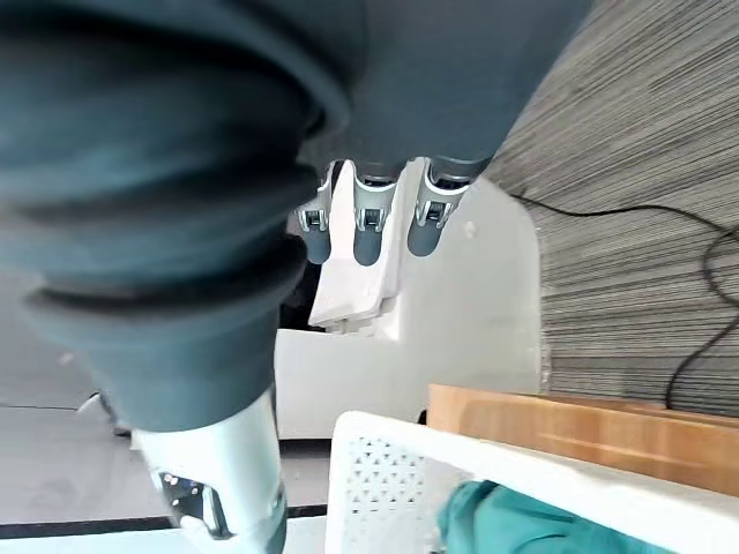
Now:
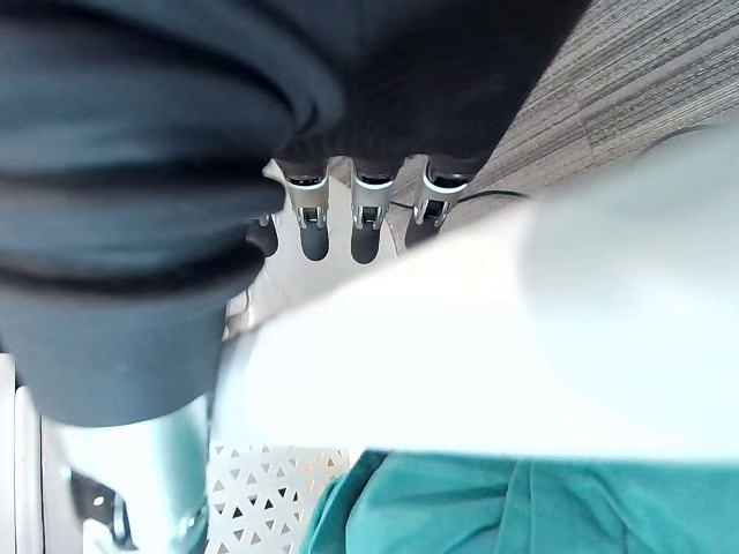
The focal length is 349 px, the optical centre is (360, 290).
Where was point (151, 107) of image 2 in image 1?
on the gripper
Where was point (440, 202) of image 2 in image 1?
on the gripper
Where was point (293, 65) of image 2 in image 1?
on the gripper
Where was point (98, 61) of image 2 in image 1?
on the gripper
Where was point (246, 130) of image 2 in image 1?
on the gripper
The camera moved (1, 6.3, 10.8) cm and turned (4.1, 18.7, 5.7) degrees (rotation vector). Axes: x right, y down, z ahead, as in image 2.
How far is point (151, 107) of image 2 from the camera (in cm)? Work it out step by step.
Same point in image 1: it moves with the camera, so can't triangulate
Depth by eye ≈ 3.9 cm
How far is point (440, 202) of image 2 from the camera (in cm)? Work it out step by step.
Same point in image 1: it moves with the camera, so can't triangulate
Depth by eye ≈ 14.8 cm
